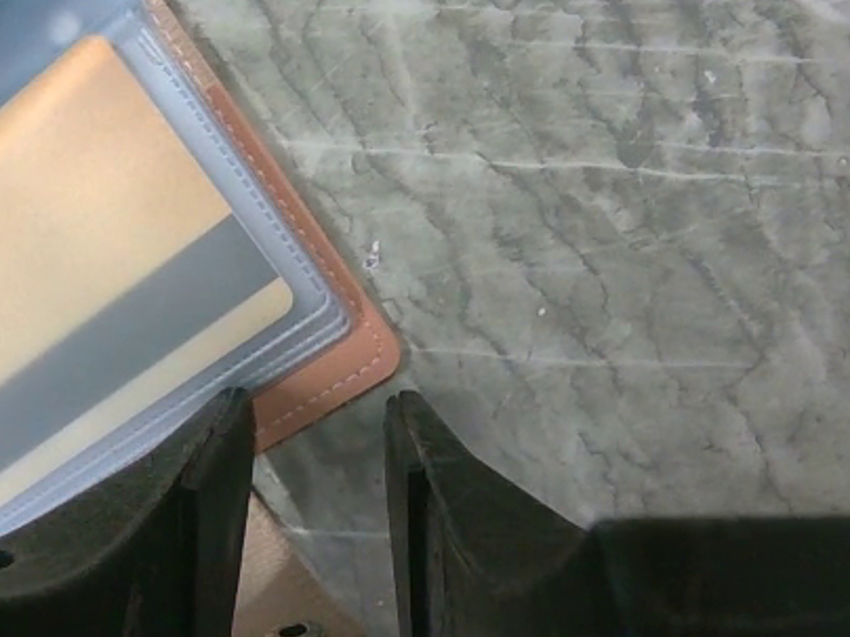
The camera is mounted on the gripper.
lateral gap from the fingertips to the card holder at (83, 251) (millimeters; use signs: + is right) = -41
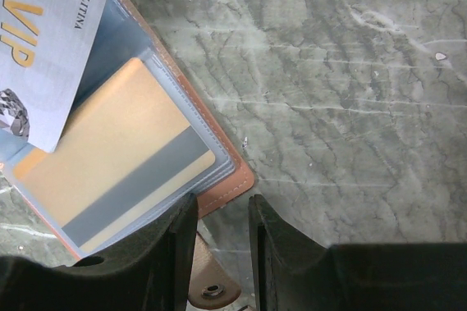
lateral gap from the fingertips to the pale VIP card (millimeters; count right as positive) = -66
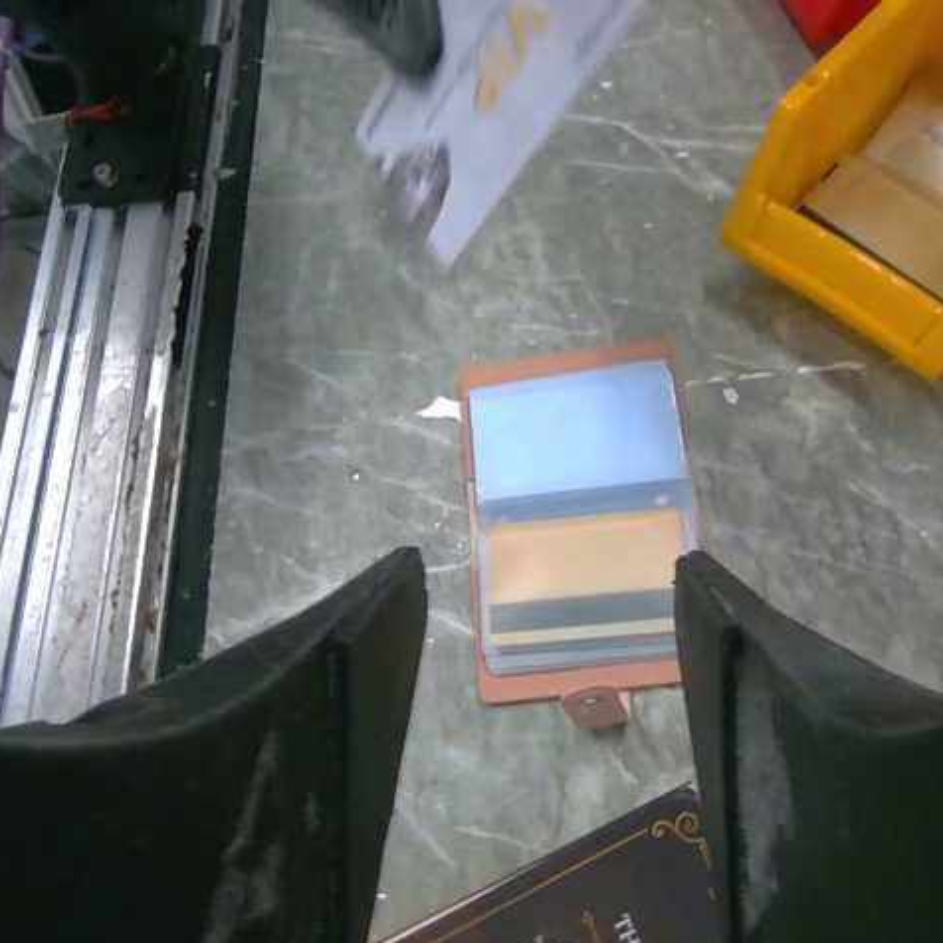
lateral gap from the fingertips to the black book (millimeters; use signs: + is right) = +22
